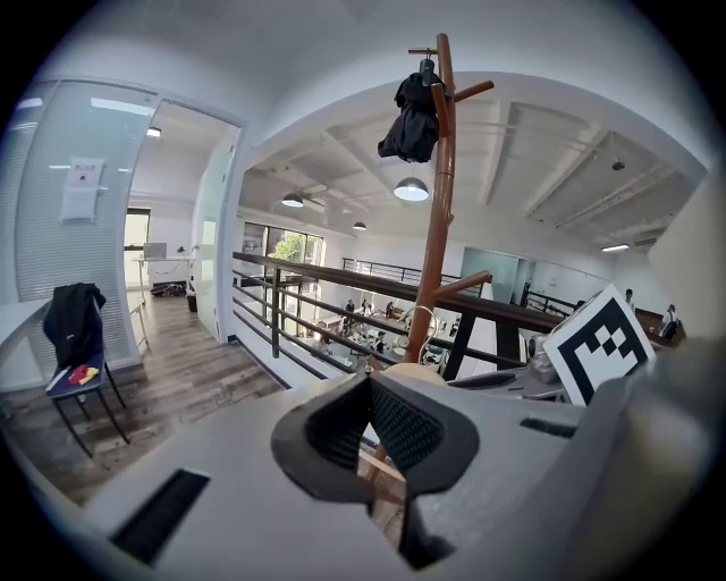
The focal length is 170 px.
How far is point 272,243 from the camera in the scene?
5053mm

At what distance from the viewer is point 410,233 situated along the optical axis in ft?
18.621

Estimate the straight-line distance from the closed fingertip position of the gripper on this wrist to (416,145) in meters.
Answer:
0.354

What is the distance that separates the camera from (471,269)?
205.13 inches

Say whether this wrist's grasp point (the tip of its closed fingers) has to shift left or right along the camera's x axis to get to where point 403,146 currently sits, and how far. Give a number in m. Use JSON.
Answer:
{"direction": "right", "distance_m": 0.064}

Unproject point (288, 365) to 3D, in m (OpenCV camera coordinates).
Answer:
(-0.663, 0.676, 1.357)

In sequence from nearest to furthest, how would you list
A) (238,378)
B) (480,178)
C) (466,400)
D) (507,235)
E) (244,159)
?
(466,400)
(238,378)
(244,159)
(480,178)
(507,235)

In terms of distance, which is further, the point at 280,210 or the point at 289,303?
the point at 289,303

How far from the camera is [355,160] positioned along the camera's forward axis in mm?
3481

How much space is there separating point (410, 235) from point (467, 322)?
554.6cm

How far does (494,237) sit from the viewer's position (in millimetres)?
4573

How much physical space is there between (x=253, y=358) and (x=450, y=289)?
1848 millimetres

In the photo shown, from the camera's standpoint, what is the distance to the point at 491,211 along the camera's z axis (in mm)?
4443

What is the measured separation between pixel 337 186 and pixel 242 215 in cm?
286.5

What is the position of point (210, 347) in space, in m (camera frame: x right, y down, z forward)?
(-1.645, 0.631, 1.414)

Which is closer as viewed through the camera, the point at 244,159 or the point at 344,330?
the point at 244,159

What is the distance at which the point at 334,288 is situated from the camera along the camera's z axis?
265.42 inches

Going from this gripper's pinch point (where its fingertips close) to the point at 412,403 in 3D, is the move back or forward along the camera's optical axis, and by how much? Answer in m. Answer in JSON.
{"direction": "back", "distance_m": 0.046}

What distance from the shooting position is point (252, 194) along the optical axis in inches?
145.03

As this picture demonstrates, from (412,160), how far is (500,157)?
14.112ft

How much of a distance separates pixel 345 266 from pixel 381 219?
245.7cm

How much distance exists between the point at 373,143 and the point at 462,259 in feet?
14.139

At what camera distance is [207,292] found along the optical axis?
1.596 meters

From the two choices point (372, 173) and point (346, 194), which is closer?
point (372, 173)

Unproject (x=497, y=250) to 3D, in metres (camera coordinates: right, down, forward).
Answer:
(4.214, -1.228, 4.588)

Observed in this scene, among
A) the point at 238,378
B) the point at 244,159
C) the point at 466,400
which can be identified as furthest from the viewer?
the point at 244,159

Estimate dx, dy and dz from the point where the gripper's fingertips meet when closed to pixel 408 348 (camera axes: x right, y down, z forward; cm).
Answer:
(7.2, 5.5, 18.6)
